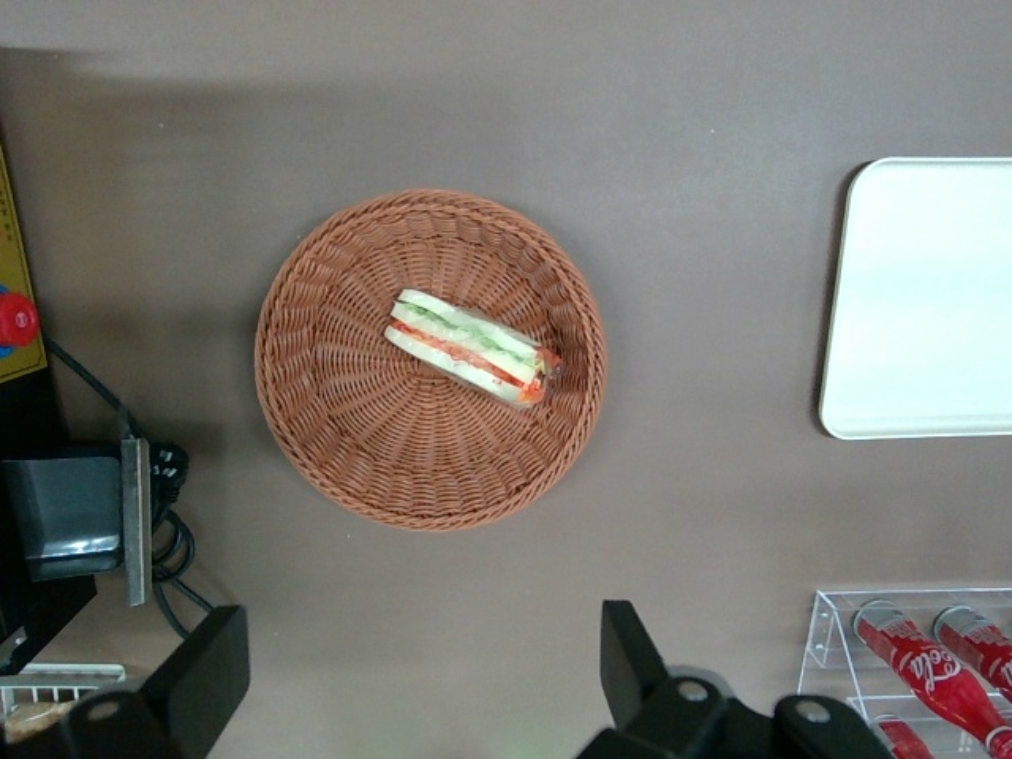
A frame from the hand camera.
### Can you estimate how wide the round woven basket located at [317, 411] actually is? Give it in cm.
29.1

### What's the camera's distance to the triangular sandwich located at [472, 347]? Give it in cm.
47.4

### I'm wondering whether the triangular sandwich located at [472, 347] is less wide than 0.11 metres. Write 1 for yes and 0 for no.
1

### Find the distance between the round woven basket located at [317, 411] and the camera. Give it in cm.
55.1

